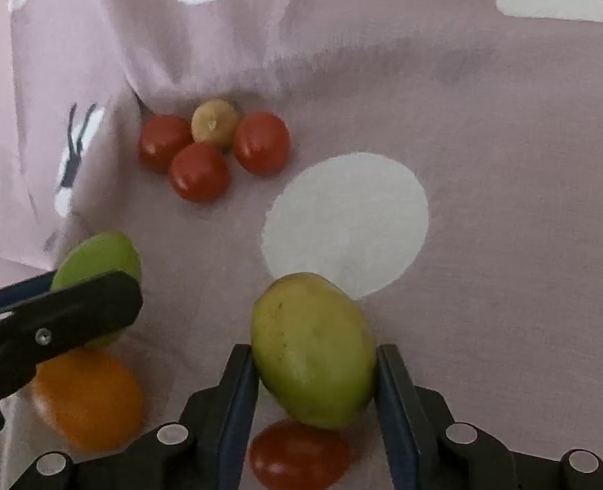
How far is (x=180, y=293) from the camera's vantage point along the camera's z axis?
0.584 feet

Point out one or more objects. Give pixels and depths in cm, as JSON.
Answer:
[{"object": "red tomato", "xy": [299, 458], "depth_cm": 10.7}, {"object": "orange", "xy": [89, 401], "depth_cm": 13.1}, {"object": "green mango", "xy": [99, 258], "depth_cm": 13.7}, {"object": "yellow-green mango", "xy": [315, 350], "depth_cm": 10.1}]

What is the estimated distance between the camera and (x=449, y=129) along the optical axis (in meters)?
0.17

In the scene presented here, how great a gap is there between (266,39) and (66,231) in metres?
0.14

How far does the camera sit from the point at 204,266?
181 millimetres

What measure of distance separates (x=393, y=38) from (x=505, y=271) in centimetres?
11.4

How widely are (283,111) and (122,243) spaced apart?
104mm

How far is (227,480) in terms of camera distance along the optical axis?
0.239ft

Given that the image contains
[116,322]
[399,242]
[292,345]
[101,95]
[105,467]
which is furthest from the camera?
[101,95]

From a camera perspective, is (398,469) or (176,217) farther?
(176,217)

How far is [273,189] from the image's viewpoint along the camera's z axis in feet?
0.62

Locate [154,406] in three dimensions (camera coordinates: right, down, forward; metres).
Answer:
(-0.060, 0.065, 0.153)

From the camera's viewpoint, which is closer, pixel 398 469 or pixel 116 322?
pixel 398 469

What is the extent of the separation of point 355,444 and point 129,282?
0.295ft

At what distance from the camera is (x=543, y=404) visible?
0.353ft

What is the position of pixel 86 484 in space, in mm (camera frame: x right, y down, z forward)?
(-43, 47, 65)

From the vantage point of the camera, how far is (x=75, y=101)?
9.73 inches

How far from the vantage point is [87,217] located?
18.4 cm
